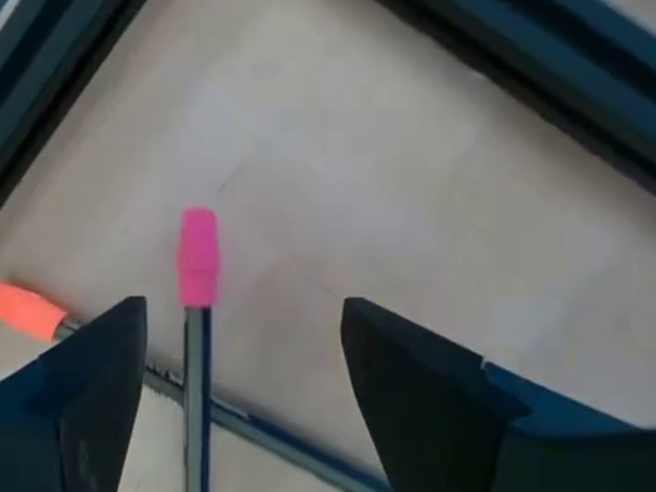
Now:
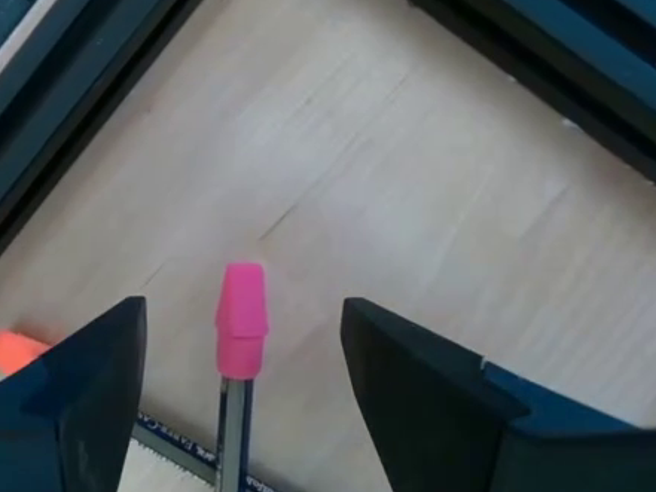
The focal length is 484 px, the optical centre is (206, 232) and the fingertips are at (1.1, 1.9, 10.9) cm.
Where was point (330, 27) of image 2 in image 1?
[272, 1]
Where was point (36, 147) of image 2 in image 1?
[15, 121]
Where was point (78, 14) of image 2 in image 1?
[44, 4]
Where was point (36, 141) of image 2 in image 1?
[15, 116]
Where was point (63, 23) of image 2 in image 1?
[31, 13]
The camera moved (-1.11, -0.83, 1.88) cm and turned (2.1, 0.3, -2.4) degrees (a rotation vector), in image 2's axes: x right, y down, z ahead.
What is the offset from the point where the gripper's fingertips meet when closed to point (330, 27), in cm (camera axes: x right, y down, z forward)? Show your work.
Match in image 1: (272, 1)
Lens distortion: small
Without the rotation = (272, 1) rotated by (-2.1, -0.3, 2.4) degrees = (277, 25)
Shift in x = 277 - 330 = -53 px
Pixels from centre = 277 - 206 = 71 px
Depth = (focal length * move right - pixels from centre * move ahead) / shift = (484 * (-1.11) - 71 * 1.88) / (-53) = (-537.24 - 133.48) / (-53) = -670.72 / (-53) = 12.7 cm
Right of the camera = (x - centre x) * depth / focal length = (330 - 206) * 12.7 / 484 = 3.3 cm
Down from the camera = (y - centre y) * depth / focal length = (27 - 232) * 12.7 / 484 = -5.4 cm
Offset = (right, down, depth) - fingertips = (3.3, -5.4, 12.7) - (1.1, 1.9, 10.9) = (2.2, -7.3, 1.8) cm
If I closed now, would that point be between the fingertips? no
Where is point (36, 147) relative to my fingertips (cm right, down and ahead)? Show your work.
Match in image 1: (15, 121)
Lens distortion: small, but the shift is too small to rely on once the turn is undone
Estimated depth ≈ 11.5 cm
Right of the camera = (x - centre x) * depth / focal length = (36 - 206) * 11.5 / 484 = -4.0 cm
Down from the camera = (y - centre y) * depth / focal length = (147 - 232) * 11.5 / 484 = -2.0 cm
Offset = (right, down, depth) - fingertips = (-4.0, -2.0, 11.5) - (1.1, 1.9, 10.9) = (-5.1, -3.9, 0.6) cm
If I closed now, would that point be between the fingertips? no
